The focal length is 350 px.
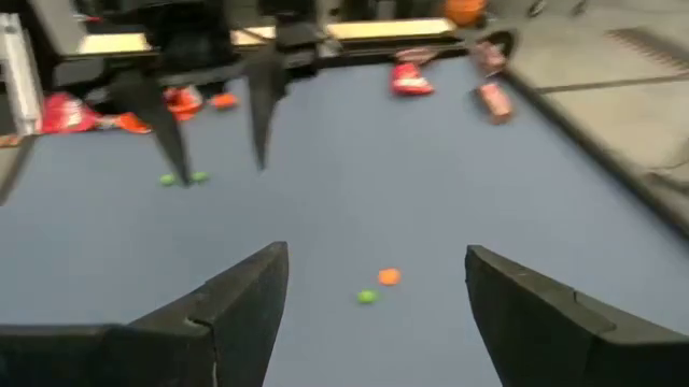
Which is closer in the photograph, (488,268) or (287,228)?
(488,268)

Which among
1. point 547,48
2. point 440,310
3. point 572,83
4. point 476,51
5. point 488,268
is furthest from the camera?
point 547,48

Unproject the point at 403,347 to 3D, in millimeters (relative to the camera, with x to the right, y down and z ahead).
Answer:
(48, 131, 298)

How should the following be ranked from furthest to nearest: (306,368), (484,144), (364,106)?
(364,106) > (484,144) > (306,368)

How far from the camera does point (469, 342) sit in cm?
30.5

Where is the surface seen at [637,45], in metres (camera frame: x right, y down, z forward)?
(2.438, -1.258, 2.898)

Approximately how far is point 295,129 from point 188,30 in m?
0.250

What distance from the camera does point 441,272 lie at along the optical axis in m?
0.350

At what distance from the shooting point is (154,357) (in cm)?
4.2

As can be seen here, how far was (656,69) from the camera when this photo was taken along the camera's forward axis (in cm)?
261.4

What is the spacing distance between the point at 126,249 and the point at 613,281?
49.5 cm

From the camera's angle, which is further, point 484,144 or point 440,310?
point 484,144

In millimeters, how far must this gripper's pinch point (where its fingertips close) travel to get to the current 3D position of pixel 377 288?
236

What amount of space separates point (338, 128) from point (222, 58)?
253 mm

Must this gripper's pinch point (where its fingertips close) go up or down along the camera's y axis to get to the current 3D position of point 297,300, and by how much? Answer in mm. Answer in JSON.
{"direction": "down", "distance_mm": 78}

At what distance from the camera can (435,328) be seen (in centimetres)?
31.1

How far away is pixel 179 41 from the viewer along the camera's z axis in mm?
244

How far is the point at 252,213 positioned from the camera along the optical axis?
38.4cm

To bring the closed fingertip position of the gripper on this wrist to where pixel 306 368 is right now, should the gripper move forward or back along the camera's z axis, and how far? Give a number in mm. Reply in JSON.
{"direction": "forward", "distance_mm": 172}

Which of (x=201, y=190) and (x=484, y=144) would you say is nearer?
(x=201, y=190)

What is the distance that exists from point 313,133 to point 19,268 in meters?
0.342

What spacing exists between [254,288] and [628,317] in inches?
2.86

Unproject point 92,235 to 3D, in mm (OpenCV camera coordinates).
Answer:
(-259, 41, 350)

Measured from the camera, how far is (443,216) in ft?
1.311

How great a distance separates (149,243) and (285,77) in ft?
0.729

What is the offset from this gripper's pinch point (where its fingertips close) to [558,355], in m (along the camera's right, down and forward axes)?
(0.030, 0.012, -0.043)

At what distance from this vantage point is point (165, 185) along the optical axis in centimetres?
40.2
